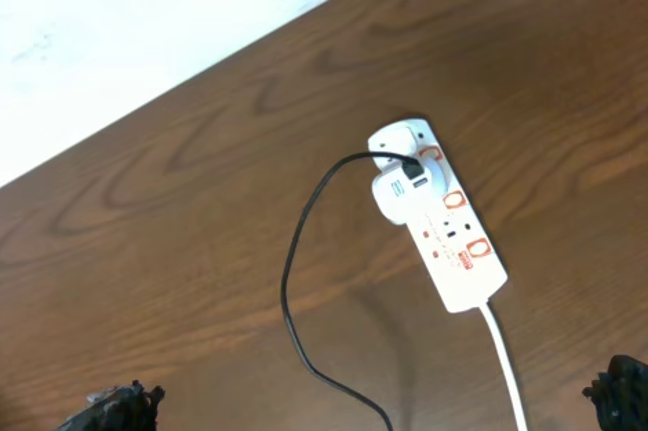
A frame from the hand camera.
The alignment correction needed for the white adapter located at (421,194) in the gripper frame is 2.2 inches to the right and 2.4 inches down.
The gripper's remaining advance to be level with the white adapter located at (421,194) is 13.2 inches.
